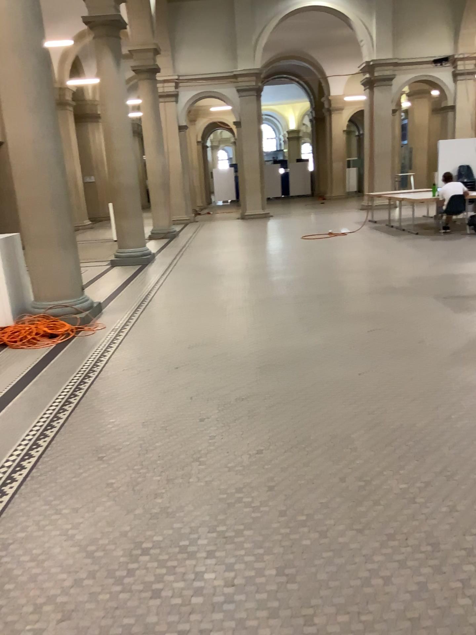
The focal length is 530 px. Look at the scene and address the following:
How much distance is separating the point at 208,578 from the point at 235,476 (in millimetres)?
694

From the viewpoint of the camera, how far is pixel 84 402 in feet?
12.2

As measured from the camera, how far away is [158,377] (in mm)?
4090

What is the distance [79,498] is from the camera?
2.59 metres

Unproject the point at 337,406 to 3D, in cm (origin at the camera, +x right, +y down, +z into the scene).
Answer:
(65, 62, 339)

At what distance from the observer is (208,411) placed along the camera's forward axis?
135 inches

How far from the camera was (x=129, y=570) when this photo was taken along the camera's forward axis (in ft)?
6.86

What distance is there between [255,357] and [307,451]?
158cm

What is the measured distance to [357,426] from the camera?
3.11m

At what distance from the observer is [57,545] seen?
2.27 meters

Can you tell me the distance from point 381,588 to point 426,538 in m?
0.35

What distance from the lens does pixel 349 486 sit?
2.53 m

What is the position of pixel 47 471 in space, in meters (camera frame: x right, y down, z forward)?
(-1.03, 0.87, 2.86)

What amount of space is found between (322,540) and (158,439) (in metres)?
1.26

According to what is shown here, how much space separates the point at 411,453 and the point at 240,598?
1281mm

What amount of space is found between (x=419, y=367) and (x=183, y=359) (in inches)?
74.2

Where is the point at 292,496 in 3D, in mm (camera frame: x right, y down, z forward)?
(263, 878, 2486)

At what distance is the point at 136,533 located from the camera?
2307 mm
